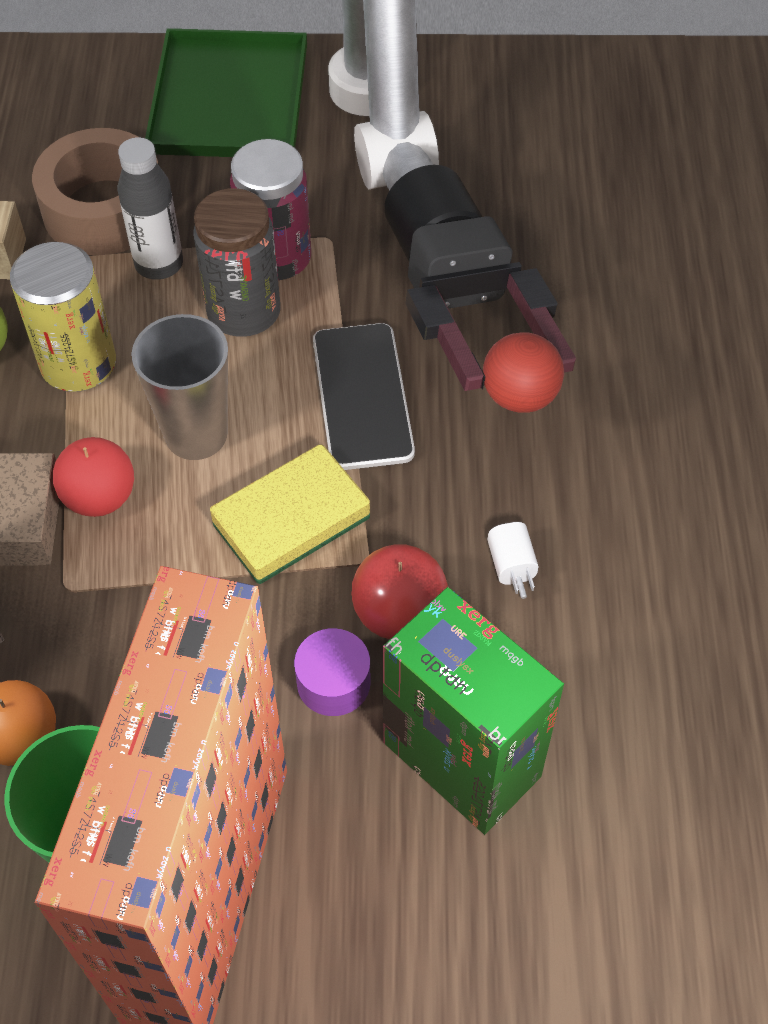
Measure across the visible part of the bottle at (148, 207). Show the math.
True size ≈ 4.4 cm
Edges: (123, 213), (173, 203)
Size in pixels = √((173 − 123)² + (213 − 203)²) = 51 px
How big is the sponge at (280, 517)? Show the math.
True size ≈ 11.1 cm
Edges: (230, 548), (349, 476)
Size in pixels = √((349 − 230)² + (548 − 476)²) = 139 px
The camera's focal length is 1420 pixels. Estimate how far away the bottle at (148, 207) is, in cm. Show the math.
Depth = focal length × true size ÷ size in pixels = 1420 × 4.4 ÷ 51 = 122.5 cm
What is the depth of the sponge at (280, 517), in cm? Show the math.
Depth = focal length × true size ÷ size in pixels = 1420 × 11.1 ÷ 139 = 113.4 cm
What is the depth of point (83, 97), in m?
1.413
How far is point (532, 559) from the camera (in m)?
1.095
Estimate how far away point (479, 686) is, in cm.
89.4
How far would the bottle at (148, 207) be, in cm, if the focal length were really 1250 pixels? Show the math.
Depth = focal length × true size ÷ size in pixels = 1250 × 4.4 ÷ 51 = 107.8 cm
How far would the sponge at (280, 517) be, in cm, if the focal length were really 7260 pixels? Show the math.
Depth = focal length × true size ÷ size in pixels = 7260 × 11.1 ÷ 139 = 579.8 cm
